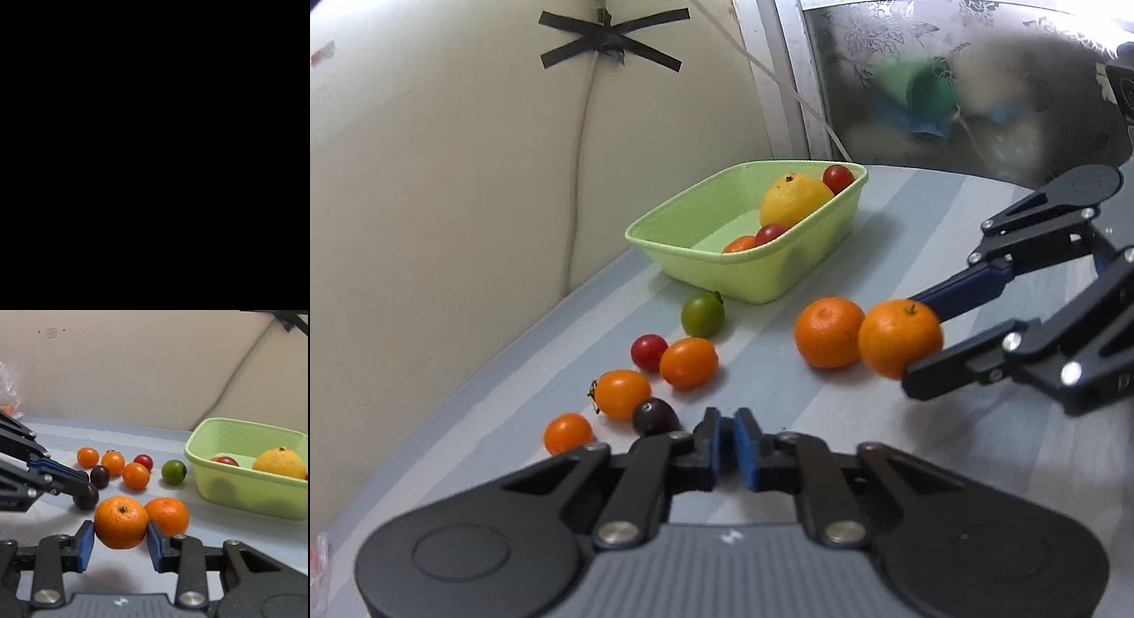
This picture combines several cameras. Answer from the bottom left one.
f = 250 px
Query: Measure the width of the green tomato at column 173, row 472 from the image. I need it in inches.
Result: 1.2
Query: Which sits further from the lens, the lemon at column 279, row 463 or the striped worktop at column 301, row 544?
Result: lemon
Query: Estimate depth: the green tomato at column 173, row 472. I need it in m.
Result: 0.282
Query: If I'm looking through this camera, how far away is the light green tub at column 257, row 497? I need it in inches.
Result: 8.4
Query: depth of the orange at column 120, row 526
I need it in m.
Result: 0.136
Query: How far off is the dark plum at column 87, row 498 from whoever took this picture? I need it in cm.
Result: 24.5
